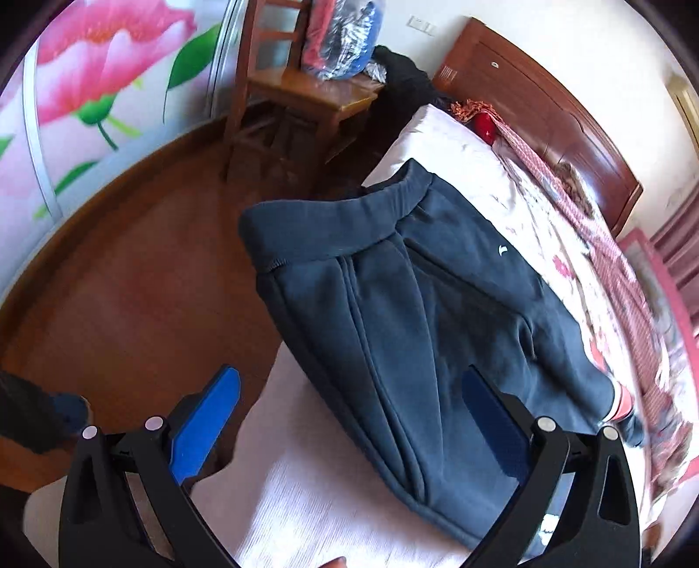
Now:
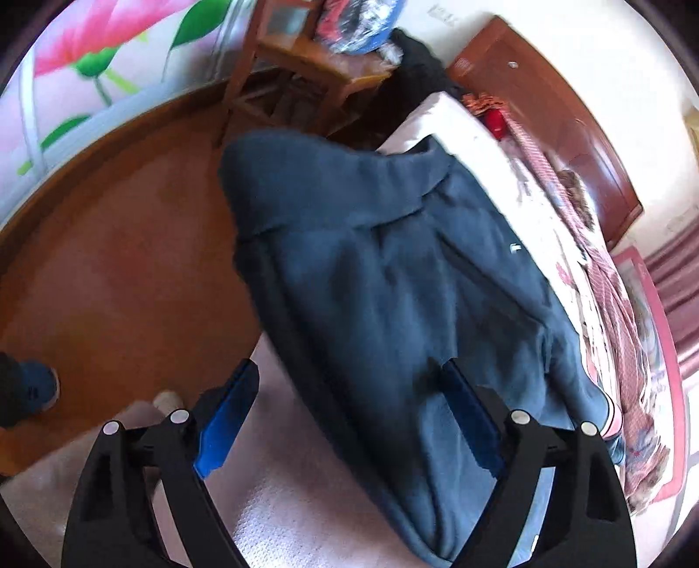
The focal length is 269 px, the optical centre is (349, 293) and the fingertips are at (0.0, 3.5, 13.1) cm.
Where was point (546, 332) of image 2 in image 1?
[525, 321]
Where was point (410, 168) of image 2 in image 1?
[384, 200]
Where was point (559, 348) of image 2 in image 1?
[543, 335]
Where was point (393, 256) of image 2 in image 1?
[371, 275]
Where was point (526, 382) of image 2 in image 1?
[507, 368]
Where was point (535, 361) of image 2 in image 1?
[515, 348]
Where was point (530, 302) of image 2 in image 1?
[508, 296]
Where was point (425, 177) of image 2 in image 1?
[400, 203]
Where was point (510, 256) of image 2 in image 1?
[497, 258]
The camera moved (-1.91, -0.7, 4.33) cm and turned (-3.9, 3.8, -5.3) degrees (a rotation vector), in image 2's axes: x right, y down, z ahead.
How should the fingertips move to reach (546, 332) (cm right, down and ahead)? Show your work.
Match in image 1: (525, 321)
Lens distortion: too large to triangulate
Depth by eye ≈ 16.6 cm
Right of the camera ≈ 15.3 cm
Down from the camera ≈ 3.0 cm
From the fingertips = (right, down, depth) - fingertips = (15.3, 3.0, 16.6) - (0.0, 3.5, 13.1) = (15.3, -0.5, 3.5) cm
Between the fingers? no
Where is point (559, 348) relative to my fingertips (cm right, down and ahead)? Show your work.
Match in image 1: (543, 335)
Lens distortion: too large to triangulate
Depth by eye ≈ 17.6 cm
Right of the camera ≈ 18.1 cm
Down from the camera ≈ 4.8 cm
From the fingertips = (right, down, depth) - fingertips = (18.1, 4.8, 17.6) - (0.0, 3.5, 13.1) = (18.1, 1.3, 4.5) cm
Between the fingers? no
